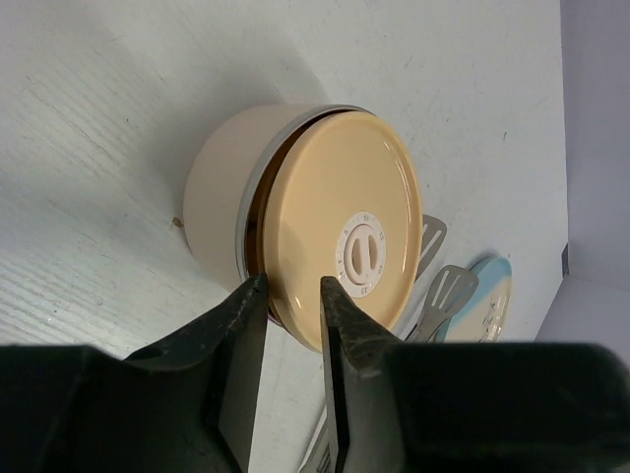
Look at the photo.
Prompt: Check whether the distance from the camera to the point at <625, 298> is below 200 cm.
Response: yes

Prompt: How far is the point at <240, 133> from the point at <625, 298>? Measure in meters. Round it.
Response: They're about 1.02 m apart.

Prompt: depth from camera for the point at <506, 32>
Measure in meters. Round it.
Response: Depth: 0.39 m.

